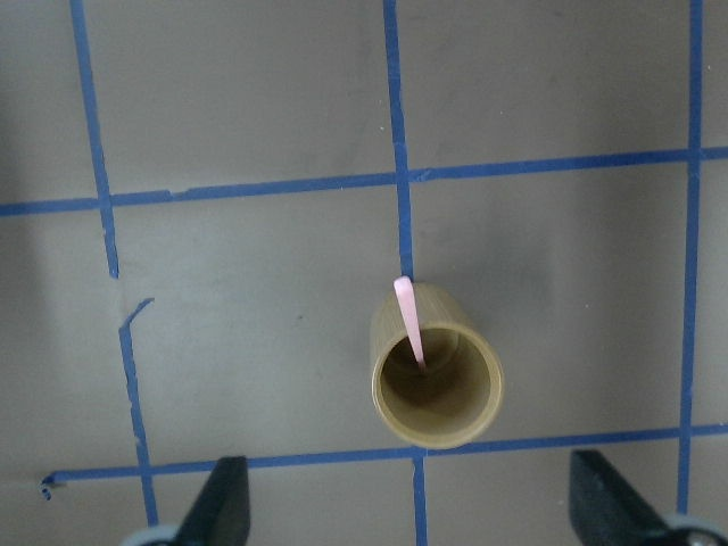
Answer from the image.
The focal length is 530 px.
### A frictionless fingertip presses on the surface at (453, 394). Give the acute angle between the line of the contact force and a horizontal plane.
1°.

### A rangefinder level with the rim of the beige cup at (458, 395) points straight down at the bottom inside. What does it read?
0.119 m.

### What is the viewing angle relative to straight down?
10°.

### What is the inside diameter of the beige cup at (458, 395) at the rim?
0.075 m.

